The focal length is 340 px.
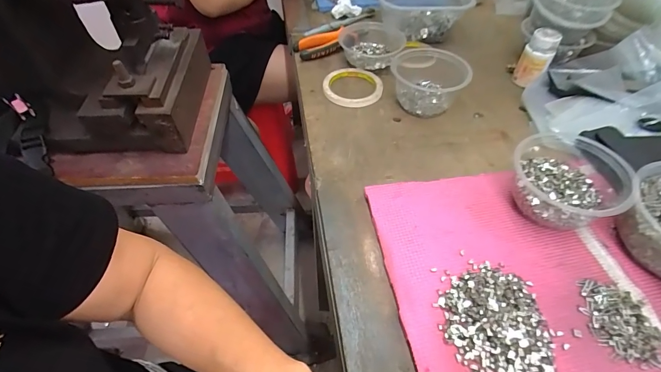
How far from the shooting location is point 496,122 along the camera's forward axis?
521 millimetres

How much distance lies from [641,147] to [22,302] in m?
0.674

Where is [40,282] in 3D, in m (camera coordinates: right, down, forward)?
(-0.175, 0.058, 0.207)

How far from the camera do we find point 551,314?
324 mm

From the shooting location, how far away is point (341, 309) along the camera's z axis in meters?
0.339

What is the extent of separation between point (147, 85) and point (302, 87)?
22.6 centimetres

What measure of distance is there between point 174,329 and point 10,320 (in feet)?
0.407

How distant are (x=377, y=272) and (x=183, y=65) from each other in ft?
1.435

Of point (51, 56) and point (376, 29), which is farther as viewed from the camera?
point (376, 29)

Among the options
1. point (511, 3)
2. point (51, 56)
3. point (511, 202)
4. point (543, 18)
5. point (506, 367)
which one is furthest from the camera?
point (511, 3)

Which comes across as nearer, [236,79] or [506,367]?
[506,367]

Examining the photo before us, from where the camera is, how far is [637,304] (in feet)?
1.079

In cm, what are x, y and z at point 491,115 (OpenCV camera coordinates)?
(25.1, -11.0, 53.4)

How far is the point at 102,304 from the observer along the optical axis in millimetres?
282

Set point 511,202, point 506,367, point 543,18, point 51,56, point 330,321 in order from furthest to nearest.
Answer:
point 330,321, point 543,18, point 51,56, point 511,202, point 506,367

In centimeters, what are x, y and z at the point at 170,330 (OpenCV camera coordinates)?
(-13.9, 12.6, 29.7)

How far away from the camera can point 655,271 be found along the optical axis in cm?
33.9

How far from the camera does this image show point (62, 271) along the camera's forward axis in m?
0.221

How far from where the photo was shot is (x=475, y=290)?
1.088 ft

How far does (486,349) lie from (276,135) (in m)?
1.251

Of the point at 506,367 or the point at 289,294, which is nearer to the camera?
the point at 506,367

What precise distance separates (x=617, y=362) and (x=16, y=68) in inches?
30.66

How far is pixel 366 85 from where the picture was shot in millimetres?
571
